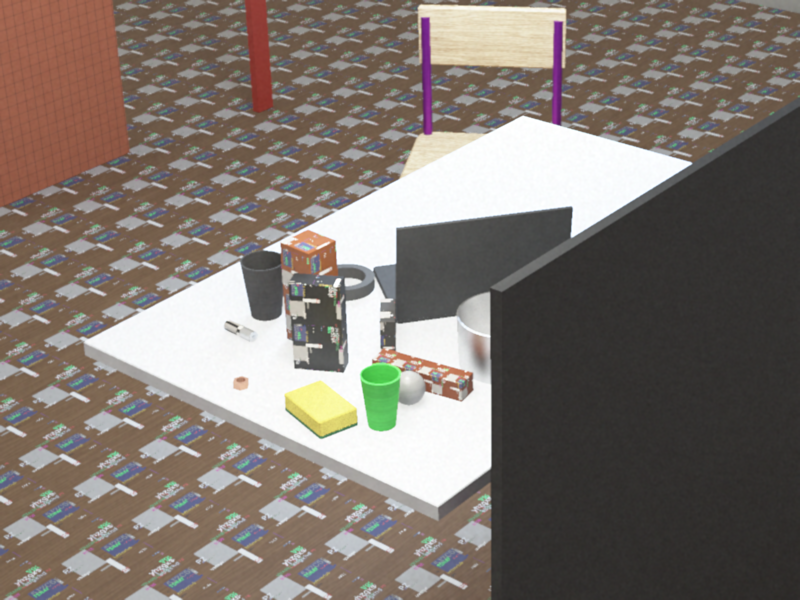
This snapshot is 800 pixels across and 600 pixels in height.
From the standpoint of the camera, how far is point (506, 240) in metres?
2.93

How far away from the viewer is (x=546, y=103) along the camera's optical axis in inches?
247.55

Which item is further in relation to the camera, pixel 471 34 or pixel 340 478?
pixel 471 34

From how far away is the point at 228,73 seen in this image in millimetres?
6675

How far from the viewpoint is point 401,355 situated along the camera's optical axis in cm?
281.4

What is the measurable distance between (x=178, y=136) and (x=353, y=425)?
3.59 meters

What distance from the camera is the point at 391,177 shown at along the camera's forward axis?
18.776 ft

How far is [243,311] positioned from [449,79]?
364.2 centimetres

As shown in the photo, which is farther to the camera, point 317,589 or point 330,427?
point 317,589

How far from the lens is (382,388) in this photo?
2.62 meters

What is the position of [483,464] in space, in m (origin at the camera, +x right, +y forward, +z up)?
(0.131, 2.583, -0.258)

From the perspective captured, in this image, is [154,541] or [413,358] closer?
[413,358]

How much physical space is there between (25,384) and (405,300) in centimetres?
193.3

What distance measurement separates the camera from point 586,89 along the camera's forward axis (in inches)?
252.12

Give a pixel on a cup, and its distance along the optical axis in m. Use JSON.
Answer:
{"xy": [263, 284], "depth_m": 2.964}

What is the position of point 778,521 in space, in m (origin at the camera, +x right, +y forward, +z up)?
(0.745, 3.236, -0.436)

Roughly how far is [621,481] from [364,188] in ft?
10.20

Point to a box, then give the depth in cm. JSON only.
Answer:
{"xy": [319, 322], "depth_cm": 280.0}

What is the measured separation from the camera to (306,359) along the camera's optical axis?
111.86 inches
